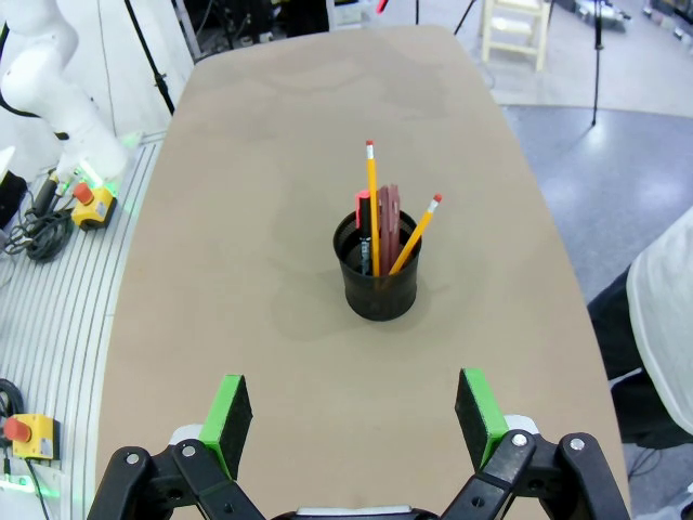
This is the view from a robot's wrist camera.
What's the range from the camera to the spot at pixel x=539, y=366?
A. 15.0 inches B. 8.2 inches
A. 15.0 inches
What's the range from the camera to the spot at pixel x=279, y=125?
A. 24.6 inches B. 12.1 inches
A. 24.6 inches
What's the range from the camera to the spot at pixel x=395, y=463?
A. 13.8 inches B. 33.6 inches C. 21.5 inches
A. 13.8 inches
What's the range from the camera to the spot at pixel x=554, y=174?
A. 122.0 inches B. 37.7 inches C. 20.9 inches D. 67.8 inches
D. 67.8 inches
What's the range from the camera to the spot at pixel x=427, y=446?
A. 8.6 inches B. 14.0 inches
B. 14.0 inches
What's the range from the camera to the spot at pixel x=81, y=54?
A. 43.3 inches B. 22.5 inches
A. 43.3 inches
